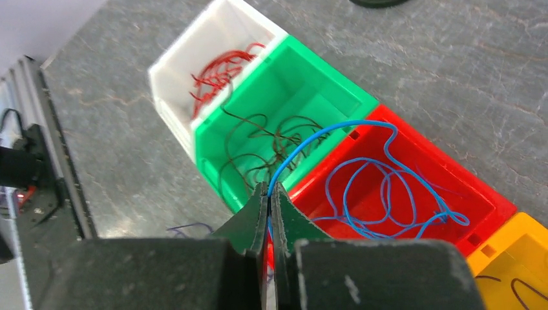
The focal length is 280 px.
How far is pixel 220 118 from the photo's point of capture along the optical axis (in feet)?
0.961

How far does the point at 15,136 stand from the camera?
55.2 cm

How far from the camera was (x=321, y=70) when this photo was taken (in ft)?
0.857

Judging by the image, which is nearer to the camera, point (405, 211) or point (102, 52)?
point (405, 211)

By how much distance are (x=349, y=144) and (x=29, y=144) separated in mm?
589

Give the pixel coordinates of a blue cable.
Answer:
[309, 141]

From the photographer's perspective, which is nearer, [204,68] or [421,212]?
[421,212]

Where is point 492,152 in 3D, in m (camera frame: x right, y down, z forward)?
(0.212, -0.003, 0.266)

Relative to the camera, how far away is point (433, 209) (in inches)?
10.44

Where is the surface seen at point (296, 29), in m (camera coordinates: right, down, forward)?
(0.033, -0.173, 0.383)

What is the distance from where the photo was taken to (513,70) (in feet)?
0.912

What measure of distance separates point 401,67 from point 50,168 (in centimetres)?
57.0

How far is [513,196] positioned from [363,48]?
0.219 metres

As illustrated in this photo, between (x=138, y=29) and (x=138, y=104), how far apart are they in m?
0.160

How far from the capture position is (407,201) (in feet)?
0.906

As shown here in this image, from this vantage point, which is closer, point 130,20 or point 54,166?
point 54,166

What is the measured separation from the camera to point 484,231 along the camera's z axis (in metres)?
0.188

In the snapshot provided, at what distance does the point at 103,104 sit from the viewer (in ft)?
1.600
